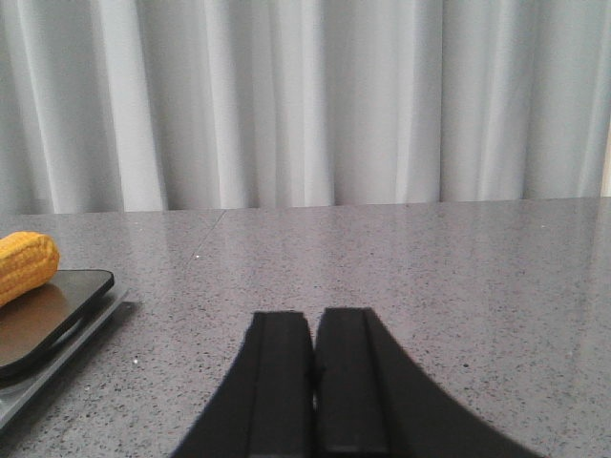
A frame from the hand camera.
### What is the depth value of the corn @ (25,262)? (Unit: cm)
~34.4 centimetres

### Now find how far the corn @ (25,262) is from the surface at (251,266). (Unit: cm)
~21.1 centimetres

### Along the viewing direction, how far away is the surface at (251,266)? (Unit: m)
~0.493 metres

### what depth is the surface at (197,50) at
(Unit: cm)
~67.3 centimetres

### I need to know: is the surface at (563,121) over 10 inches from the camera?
yes

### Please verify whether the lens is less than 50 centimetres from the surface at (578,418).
yes

